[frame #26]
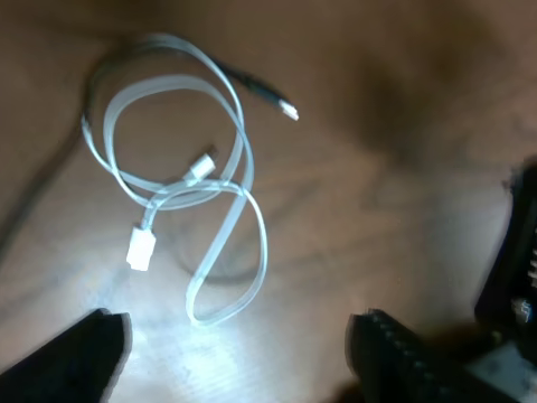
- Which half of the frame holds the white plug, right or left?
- left
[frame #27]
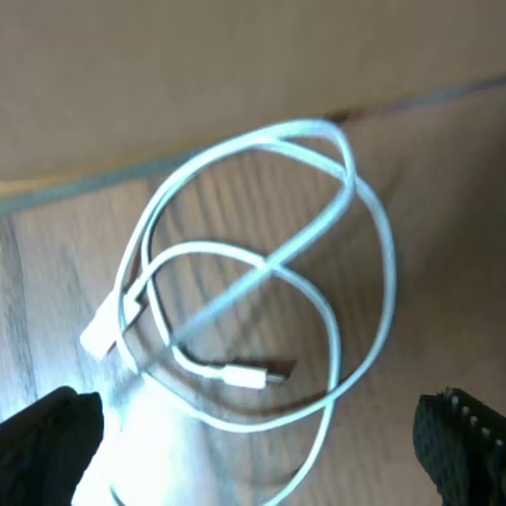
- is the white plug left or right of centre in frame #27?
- left
